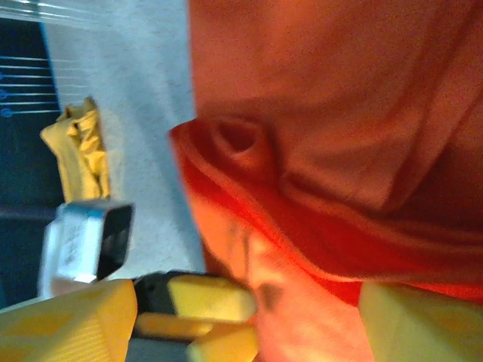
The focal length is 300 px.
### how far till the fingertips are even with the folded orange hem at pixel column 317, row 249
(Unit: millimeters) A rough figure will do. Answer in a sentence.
The remaining forward travel before the fingers are even with the folded orange hem at pixel column 317, row 249 is 23 mm.

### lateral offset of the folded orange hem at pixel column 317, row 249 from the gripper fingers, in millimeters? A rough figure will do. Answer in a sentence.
The horizontal offset in the image from the tool tip to the folded orange hem at pixel column 317, row 249 is 27 mm to the right.

